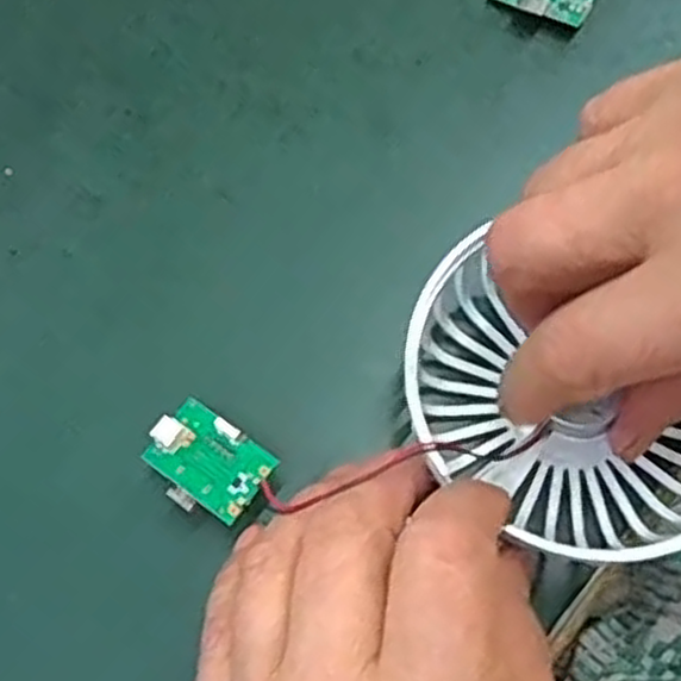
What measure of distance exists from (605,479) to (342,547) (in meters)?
0.09

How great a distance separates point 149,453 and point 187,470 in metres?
0.01

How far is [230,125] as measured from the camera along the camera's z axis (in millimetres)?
279

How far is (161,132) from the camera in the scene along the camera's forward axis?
0.28m

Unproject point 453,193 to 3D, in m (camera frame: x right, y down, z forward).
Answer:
(0.033, -0.043, 0.271)

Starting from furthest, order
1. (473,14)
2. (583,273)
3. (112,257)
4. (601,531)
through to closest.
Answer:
(473,14) > (112,257) > (601,531) > (583,273)

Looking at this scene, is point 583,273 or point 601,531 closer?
point 583,273

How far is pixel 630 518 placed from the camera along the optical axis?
23.5 cm

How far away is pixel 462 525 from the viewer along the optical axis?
0.590 feet

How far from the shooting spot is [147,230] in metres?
0.27

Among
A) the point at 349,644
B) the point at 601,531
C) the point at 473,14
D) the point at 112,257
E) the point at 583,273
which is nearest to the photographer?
the point at 349,644

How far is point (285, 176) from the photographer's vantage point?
27.4 centimetres

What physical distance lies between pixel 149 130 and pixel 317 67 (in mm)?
55

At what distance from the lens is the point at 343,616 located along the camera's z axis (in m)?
0.18

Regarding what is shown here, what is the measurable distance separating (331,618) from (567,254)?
0.291 feet

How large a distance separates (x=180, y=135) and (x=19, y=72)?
0.06 m

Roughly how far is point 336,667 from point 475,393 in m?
0.10

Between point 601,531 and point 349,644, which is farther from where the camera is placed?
point 601,531

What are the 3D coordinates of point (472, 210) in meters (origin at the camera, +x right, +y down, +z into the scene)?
(0.038, -0.038, 0.269)

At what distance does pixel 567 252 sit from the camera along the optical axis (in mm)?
192

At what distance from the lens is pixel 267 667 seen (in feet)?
0.60

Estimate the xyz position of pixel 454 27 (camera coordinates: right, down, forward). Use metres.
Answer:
(0.036, -0.098, 0.292)
